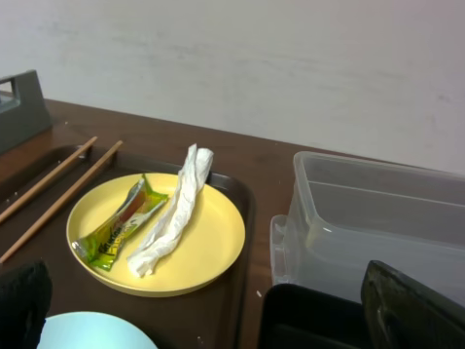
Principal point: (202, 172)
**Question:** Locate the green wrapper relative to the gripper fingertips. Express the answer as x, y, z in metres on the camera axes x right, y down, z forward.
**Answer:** (-0.098, 0.036, 0.205)

